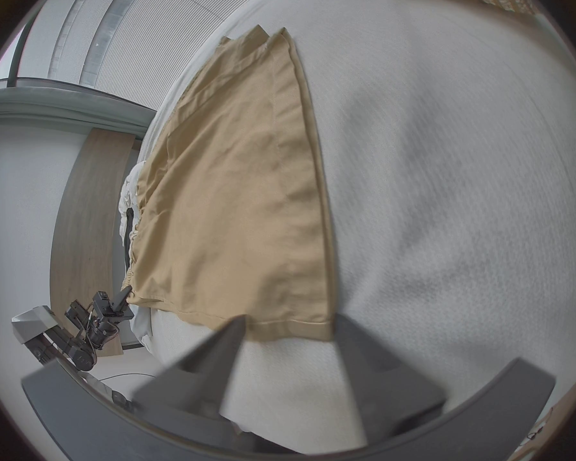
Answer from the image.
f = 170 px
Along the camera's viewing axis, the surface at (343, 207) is 72 mm out.
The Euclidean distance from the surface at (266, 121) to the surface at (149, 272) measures 303 mm.
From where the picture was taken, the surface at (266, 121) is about 108 mm away.
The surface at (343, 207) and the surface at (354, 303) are 42 mm apart.
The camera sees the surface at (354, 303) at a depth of 66 mm.
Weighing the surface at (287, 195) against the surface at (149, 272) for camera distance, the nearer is the surface at (287, 195).
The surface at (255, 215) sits 106 mm from the camera.
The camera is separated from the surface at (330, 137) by 77 mm.
